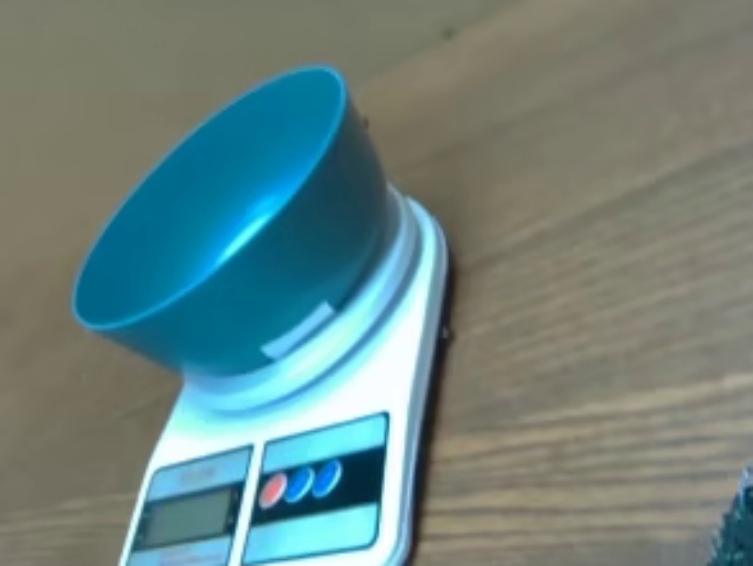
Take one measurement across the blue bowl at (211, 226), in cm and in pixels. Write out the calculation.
Real size ~ 13.6 cm
Edge pixels: (126, 345), (363, 130)
Size in the image = sqrt((363 - 126)**2 + (345 - 130)**2) = 320 px
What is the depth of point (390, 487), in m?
0.304
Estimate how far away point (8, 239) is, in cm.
93.3
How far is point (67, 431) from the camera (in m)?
0.543
